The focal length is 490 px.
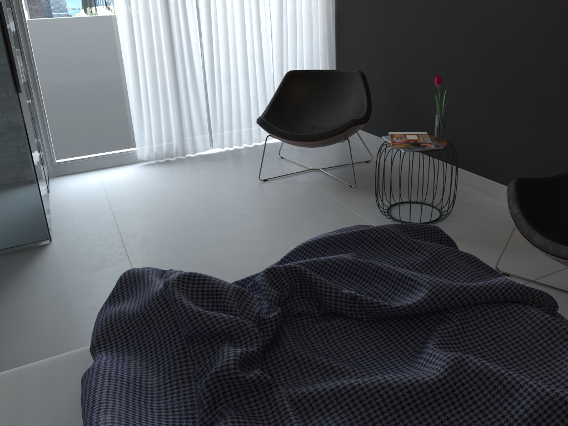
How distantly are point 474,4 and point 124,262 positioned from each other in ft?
8.05

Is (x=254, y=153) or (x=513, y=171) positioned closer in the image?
(x=513, y=171)

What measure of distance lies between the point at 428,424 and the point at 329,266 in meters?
0.42

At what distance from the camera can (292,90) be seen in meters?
3.70

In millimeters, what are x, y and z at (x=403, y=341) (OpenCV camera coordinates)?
(251, 267, 1057)

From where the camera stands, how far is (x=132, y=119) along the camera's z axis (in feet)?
12.4

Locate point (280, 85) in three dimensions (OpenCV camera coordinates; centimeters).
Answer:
(-3, -97, 367)

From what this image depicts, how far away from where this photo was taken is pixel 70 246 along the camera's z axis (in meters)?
2.70

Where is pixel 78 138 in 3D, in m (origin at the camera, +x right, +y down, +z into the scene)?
(-1.60, -0.58, 3.79)

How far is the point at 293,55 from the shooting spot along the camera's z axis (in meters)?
4.14

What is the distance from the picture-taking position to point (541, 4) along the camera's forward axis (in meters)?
2.44

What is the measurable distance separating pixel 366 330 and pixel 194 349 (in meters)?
0.37

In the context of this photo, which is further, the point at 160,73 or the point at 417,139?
the point at 160,73

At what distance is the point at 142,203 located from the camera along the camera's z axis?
321cm

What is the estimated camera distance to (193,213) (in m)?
3.03

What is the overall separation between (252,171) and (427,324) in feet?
8.91

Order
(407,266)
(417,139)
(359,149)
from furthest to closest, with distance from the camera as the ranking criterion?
(359,149), (417,139), (407,266)

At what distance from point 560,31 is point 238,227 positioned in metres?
1.97

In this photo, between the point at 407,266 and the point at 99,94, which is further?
the point at 99,94

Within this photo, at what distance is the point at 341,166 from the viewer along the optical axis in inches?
145

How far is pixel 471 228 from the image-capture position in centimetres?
268

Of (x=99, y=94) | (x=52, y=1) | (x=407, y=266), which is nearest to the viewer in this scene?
(x=407, y=266)

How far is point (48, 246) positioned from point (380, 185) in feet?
6.75
